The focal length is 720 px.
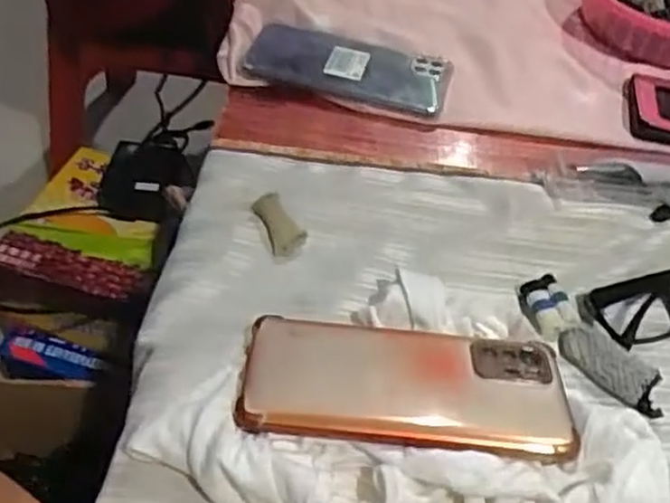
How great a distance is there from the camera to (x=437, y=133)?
1.779ft

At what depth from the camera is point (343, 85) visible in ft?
1.814

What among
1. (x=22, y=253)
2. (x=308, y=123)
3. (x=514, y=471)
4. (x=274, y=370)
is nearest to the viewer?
(x=514, y=471)

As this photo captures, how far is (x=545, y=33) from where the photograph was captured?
0.647 meters

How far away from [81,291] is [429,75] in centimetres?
41.7

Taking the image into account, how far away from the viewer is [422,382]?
0.358m

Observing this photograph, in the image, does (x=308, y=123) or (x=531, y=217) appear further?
(x=308, y=123)

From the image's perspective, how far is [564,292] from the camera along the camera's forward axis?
42.6cm

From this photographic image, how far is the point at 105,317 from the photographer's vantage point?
734mm

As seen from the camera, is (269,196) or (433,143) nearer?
(269,196)

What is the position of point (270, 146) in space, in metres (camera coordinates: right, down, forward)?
(-0.046, -0.076, 0.517)

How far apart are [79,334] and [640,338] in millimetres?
567

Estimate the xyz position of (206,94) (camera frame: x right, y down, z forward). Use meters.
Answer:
(-0.170, -0.208, 0.953)

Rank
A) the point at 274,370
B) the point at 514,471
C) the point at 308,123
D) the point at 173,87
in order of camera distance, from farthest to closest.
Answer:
the point at 173,87
the point at 308,123
the point at 274,370
the point at 514,471

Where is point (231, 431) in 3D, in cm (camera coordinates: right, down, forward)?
(-4.8, 8.3, 33.2)

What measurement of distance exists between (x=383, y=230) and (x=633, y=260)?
0.156 m

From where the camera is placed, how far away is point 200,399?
1.150 feet

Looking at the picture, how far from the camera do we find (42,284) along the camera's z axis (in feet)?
2.441

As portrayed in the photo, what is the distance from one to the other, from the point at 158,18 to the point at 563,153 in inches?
22.55

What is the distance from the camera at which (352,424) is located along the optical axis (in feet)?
1.111

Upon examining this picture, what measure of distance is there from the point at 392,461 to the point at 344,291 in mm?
126

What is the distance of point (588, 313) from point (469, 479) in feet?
0.510
